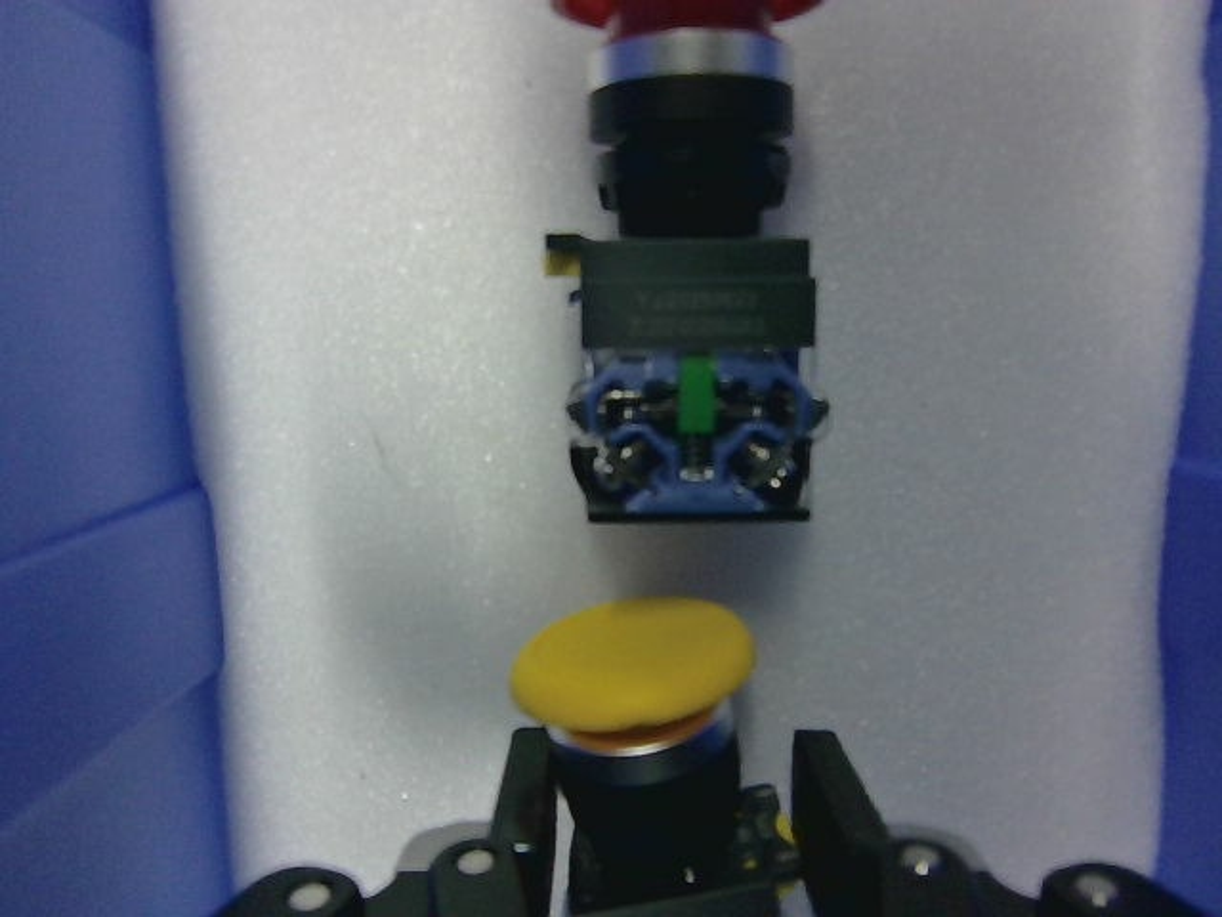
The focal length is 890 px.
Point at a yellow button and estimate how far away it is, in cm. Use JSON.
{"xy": [634, 665], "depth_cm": 13.4}
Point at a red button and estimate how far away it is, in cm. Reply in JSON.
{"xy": [688, 409], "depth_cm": 12.4}
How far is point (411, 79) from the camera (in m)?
0.147
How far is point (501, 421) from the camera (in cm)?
15.5
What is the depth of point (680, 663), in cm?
13.4
